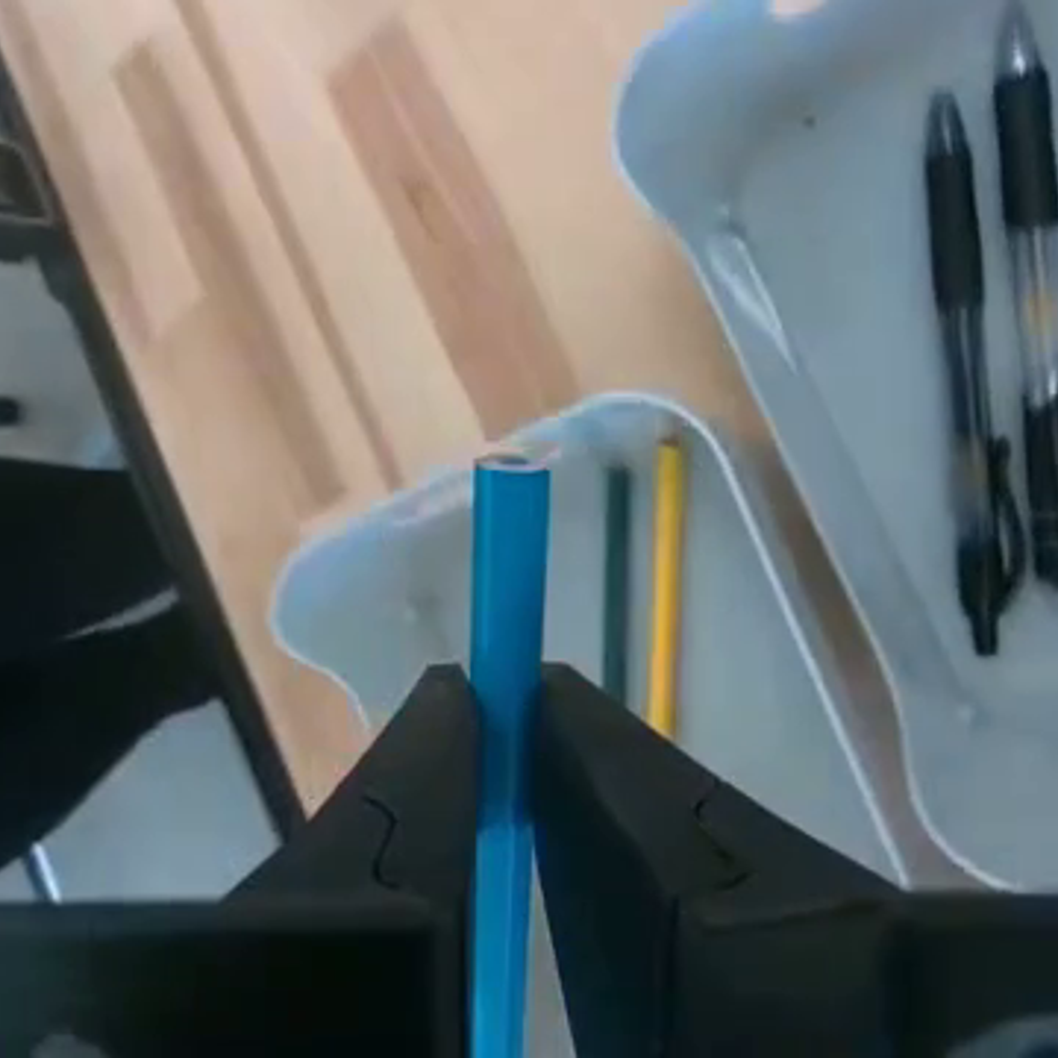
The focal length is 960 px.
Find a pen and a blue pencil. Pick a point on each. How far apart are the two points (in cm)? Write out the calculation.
Pen: pixel (988, 539), depth ~ 24.5 cm
Blue pencil: pixel (512, 483), depth ~ 9.7 cm
Gap in the image plane ~ 14.0 cm
Depth gap = 24.5 - 9.7 = 14.8 cm
Total distance = sqrt(gap in the image plane**2 + depth gap**2) = sqrt(14.0**2 + 14.8**2) = 20.4 cm
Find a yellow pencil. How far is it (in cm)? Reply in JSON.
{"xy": [671, 471], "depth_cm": 28.8}
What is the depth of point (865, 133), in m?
0.254
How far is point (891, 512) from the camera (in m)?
0.259
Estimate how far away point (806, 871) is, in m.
0.061
